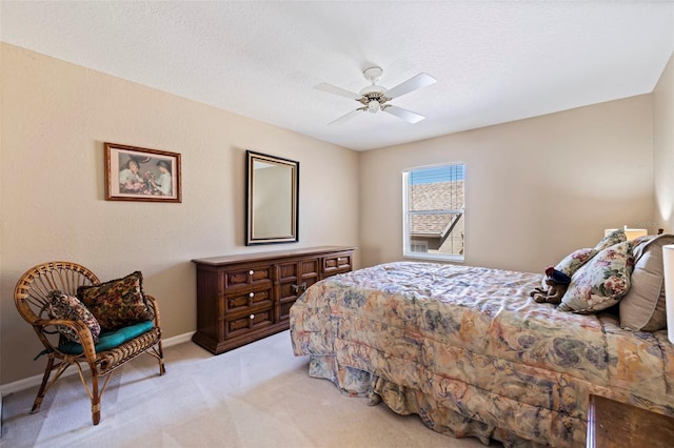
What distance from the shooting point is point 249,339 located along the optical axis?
9.72ft

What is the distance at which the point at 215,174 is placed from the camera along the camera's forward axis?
3.28 meters

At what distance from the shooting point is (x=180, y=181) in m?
2.99

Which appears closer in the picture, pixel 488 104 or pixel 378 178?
pixel 488 104

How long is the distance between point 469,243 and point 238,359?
3.33 m

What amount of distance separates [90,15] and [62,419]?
263 cm

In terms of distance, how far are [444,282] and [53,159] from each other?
3383 millimetres

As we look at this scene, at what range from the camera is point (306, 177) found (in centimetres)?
435

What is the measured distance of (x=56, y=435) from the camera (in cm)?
166

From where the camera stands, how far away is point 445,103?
3.12 m

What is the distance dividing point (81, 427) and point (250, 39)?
9.17 feet

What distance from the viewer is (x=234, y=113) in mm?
3414

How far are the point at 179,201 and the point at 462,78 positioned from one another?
3069mm

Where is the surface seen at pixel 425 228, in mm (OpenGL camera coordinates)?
(1477, -79, -4648)

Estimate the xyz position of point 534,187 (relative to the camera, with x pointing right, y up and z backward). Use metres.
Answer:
(2.49, 0.46, -3.53)

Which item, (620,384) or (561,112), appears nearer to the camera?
(620,384)

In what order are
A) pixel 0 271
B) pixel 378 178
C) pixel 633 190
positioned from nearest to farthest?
pixel 0 271, pixel 633 190, pixel 378 178

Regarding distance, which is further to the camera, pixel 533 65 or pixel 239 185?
pixel 239 185

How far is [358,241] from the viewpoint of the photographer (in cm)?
534

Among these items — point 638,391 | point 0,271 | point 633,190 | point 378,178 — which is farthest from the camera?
point 378,178

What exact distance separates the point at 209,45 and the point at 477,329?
8.80 ft

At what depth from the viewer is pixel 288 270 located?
342 cm

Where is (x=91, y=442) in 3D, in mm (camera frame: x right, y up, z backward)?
(-1424, -1265, -1621)
